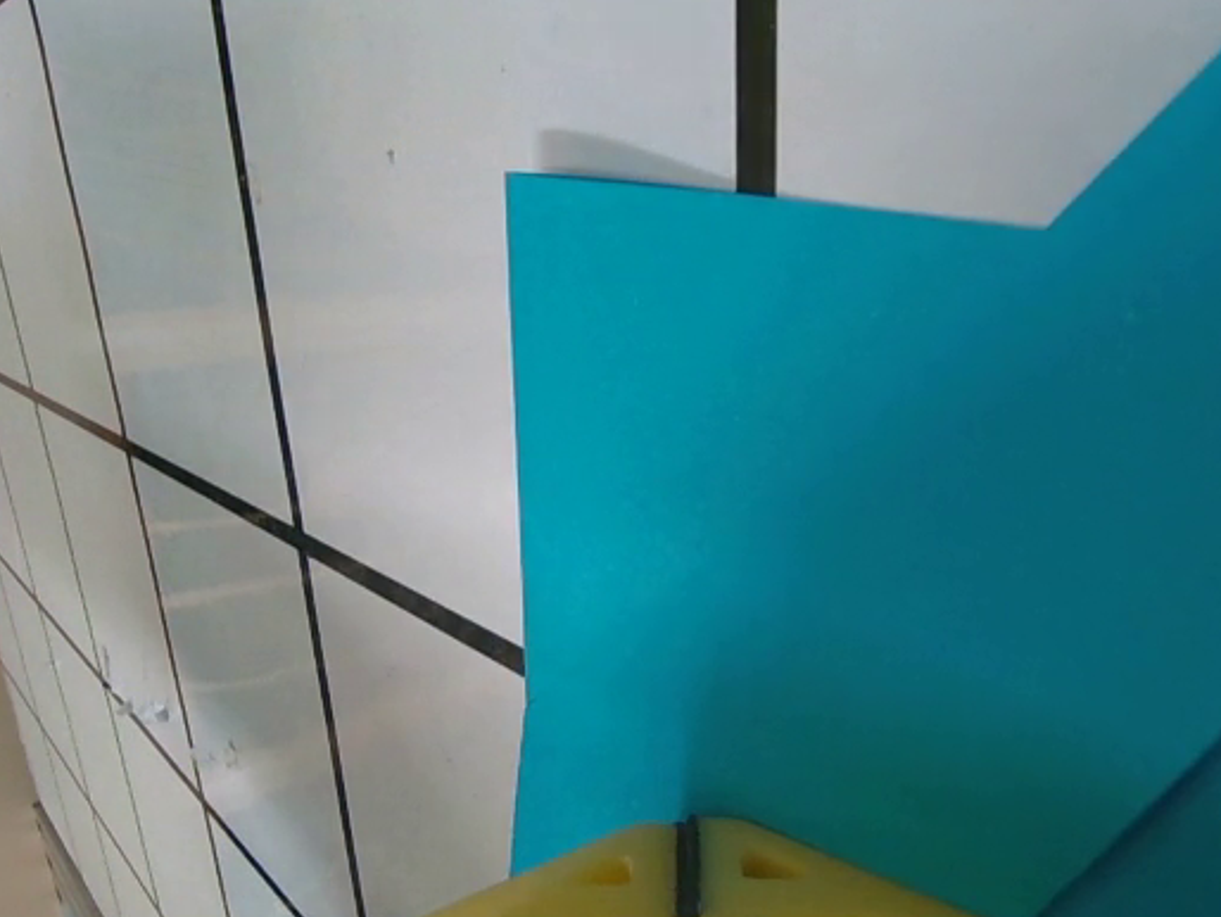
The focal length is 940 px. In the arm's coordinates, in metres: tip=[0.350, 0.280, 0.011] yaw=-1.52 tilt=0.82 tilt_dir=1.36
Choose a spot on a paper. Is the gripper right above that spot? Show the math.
Paper: at (910, 516)
Spot straight below the gripper: (709, 861)
Gap right in the image ~ 0.023 m
Gap up in the image ~ 0.041 m
Image right, in the arm's axes = (cos(yaw), sin(yaw)) = (cos(-1.52), sin(-1.52)) = (0.051, -0.999)
Image up, in the arm's axes = (-sin(yaw), cos(yaw)) = (0.999, 0.051)
Move = gap right * image right + gap up * image up = 0.023 * (0.051, -0.999) + 0.041 * (0.999, 0.051) = (0.042, -0.021) m
Target = tip + move = (0.350, 0.280) + (0.042, -0.021) = (0.392, 0.259) m
Length of the move = sqrt(0.042**2 + (-0.021)**2) = 0.047 m
Lined up (within 0.02 m)? 0.047 >= 0.02, so no
